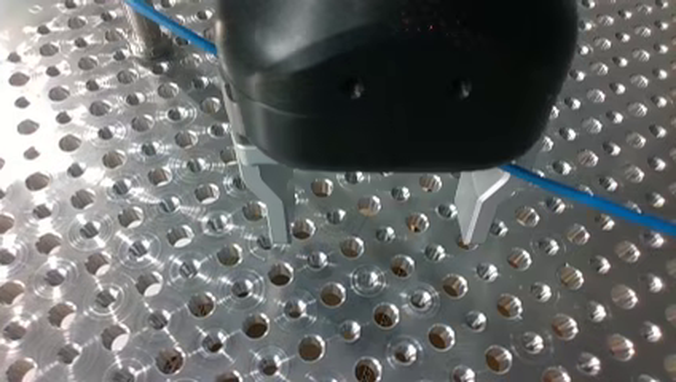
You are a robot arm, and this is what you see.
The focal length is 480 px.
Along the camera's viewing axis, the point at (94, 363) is 15.4 cm out.
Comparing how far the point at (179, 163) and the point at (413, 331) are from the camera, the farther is the point at (179, 163).
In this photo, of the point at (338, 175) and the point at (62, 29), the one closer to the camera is the point at (338, 175).
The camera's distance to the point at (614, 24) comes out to 26.0 cm.
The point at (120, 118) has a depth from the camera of 20.3 cm.
